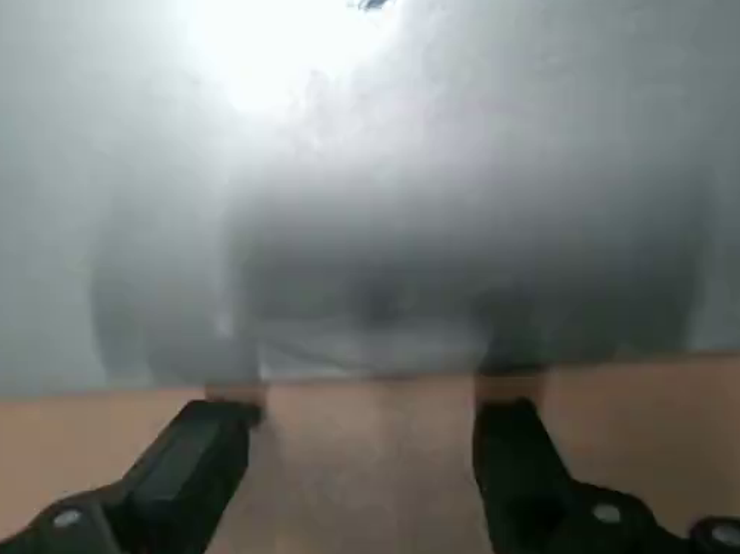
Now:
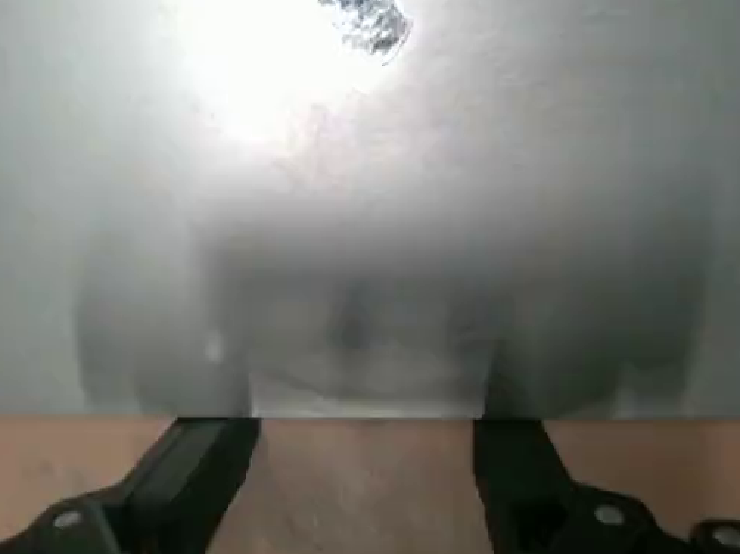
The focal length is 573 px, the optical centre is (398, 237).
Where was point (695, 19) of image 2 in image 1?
out of view
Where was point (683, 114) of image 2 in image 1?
out of view
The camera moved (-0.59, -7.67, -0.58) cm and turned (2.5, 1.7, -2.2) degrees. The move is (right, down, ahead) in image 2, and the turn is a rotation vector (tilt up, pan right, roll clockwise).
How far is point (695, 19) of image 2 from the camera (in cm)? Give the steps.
In image 1: out of view, so can't triangulate
Depth by eye ≈ 11.0 cm
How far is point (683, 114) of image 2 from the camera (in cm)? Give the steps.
In image 1: out of view, so can't triangulate
Depth by eye ≈ 11.5 cm
